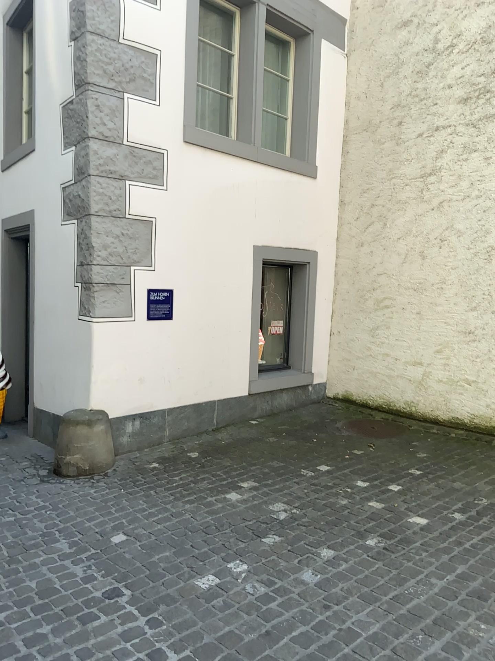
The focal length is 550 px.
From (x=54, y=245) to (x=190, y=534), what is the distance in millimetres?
2937

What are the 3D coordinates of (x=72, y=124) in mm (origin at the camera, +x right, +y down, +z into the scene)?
(-1403, -1625, 4387)

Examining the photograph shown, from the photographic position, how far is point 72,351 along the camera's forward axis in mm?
4875

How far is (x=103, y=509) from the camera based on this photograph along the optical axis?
3617 mm

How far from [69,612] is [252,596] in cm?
82

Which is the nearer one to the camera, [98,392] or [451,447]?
[98,392]

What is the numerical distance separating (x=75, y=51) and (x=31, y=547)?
140 inches

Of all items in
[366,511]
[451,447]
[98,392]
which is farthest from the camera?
[451,447]

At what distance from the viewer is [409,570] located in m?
2.74

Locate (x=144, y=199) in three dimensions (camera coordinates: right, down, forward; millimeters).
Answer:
(-898, -1116, 4754)

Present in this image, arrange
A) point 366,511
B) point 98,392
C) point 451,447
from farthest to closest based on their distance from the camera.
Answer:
1. point 451,447
2. point 98,392
3. point 366,511

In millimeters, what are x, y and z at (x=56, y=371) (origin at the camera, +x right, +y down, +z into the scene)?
(-1731, 390, 4977)

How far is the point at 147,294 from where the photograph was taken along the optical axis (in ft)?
15.8

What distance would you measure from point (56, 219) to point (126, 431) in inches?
77.9

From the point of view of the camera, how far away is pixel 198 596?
2557 mm

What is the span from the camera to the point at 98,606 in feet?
8.20

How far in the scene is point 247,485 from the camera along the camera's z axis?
3947 mm

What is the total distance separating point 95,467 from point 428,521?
247 centimetres

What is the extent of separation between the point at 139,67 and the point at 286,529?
3804 mm

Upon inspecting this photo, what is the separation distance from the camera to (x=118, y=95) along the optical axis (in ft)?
14.7

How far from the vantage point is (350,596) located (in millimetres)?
2523
